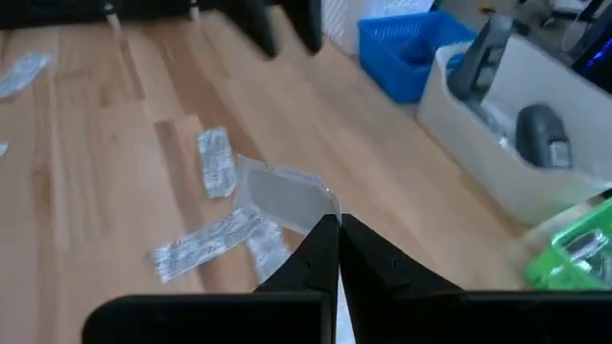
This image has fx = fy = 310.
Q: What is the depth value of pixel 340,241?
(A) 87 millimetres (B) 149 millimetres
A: A
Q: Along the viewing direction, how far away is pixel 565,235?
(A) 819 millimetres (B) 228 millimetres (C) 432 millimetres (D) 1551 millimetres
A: B
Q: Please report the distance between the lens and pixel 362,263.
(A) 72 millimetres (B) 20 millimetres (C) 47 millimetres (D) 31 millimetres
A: A
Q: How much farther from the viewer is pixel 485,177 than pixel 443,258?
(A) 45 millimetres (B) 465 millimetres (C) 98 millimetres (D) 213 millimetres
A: A
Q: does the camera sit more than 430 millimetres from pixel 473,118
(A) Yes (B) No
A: B
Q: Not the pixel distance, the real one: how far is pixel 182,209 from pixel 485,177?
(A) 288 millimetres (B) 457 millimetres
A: A
